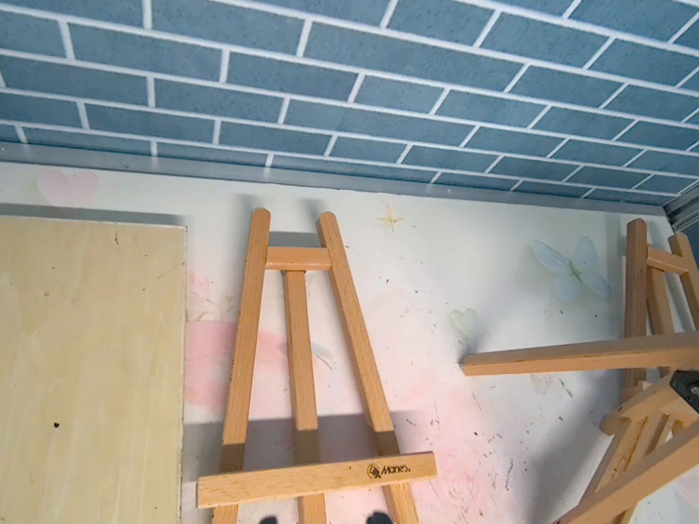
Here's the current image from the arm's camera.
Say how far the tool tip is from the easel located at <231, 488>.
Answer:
Around 269 mm
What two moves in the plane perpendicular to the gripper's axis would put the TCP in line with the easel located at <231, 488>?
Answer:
Left by 66 mm; down by 201 mm
